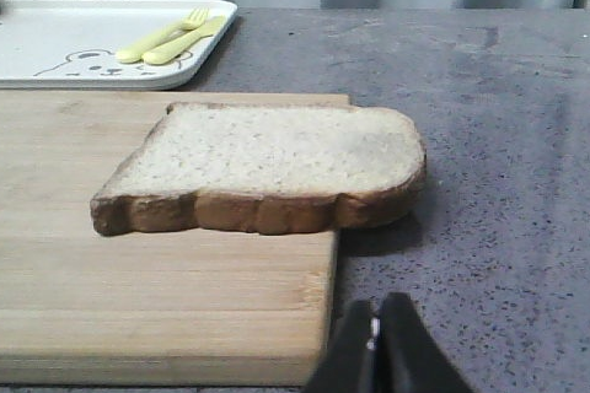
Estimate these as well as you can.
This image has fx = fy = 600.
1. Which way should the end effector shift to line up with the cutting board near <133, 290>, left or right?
Left
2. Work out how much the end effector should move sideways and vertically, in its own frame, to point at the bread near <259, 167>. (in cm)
5.6 centimetres left and 2.1 centimetres down
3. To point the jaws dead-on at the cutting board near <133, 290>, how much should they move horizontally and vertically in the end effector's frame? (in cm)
9.2 centimetres left and 4.7 centimetres down
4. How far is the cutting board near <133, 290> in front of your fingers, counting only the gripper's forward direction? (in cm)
9.6 centimetres
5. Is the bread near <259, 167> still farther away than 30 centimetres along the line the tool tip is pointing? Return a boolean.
False
